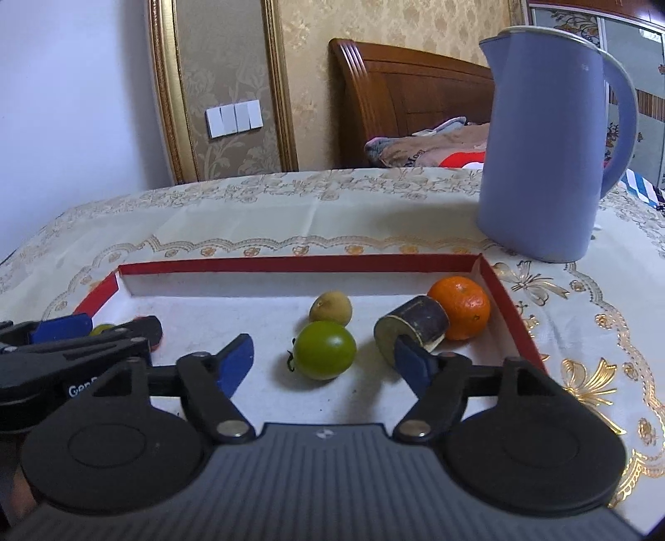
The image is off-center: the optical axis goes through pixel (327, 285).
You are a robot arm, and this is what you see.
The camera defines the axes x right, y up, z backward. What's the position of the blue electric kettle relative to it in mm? (212, 78, -233)
